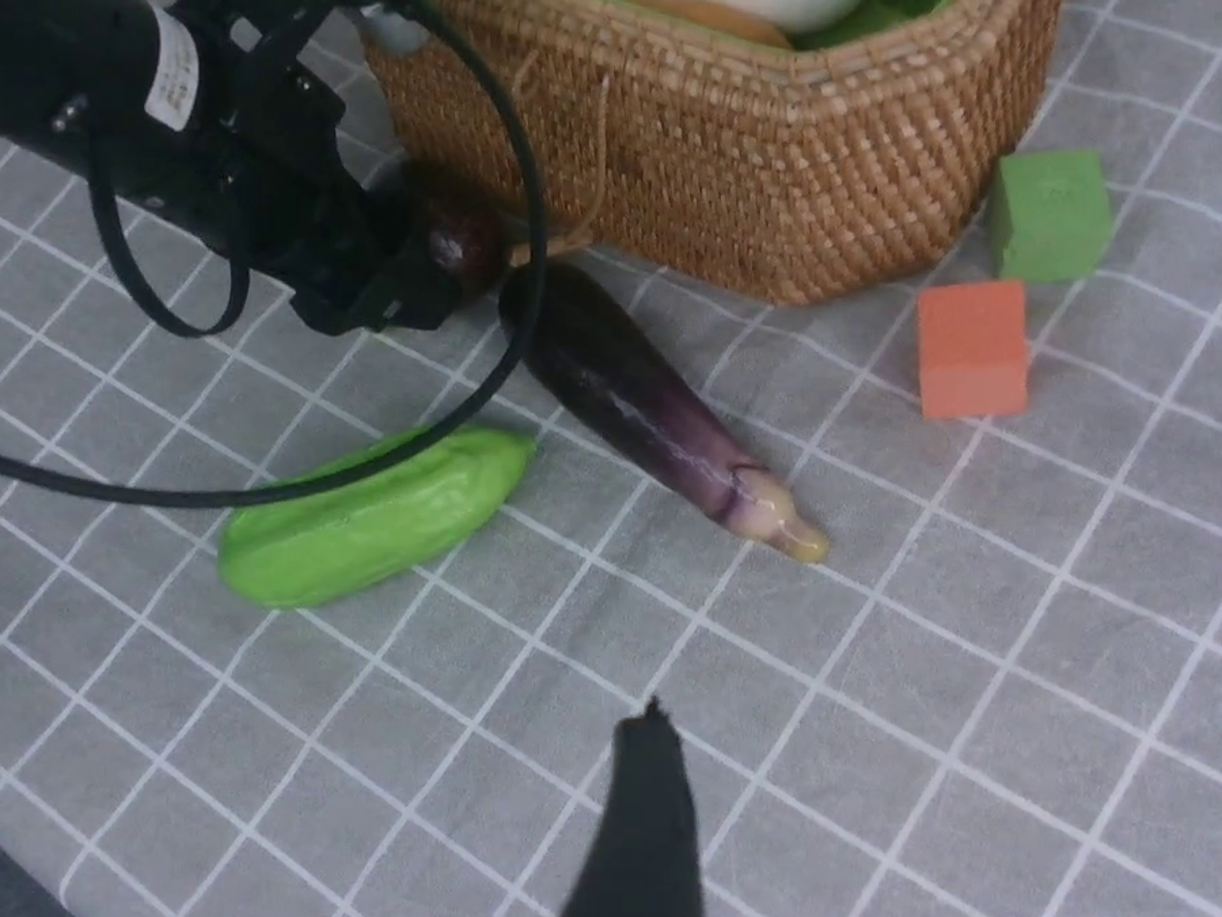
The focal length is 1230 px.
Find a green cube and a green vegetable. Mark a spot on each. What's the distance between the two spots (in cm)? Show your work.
Green cube: pixel (1051, 222), depth ≈ 45.1 cm
Green vegetable: pixel (310, 548), depth ≈ 45.1 cm
Gap across the image ≈ 29.5 cm
Depth gap = 45.1 - 45.1 = 0.0 cm
Total distance = sqrt(gap across the image^2 + depth gap^2) = sqrt(29.5^2 + 0.0^2) = 29.5 cm
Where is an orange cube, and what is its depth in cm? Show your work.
Position in the image: (967, 314)
Opposite edges: (970, 284), (975, 414)
Size in pixels = sqrt((975 - 970)^2 + (414 - 284)^2) = 130 px
Actual size ≈ 4.7 cm
Distance from the camera = focal length * actual size / size in pixels = 1230 * 4.7 / 130 = 44.5 cm
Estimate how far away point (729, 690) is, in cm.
43.6
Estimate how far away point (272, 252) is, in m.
0.414
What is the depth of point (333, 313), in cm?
43.1
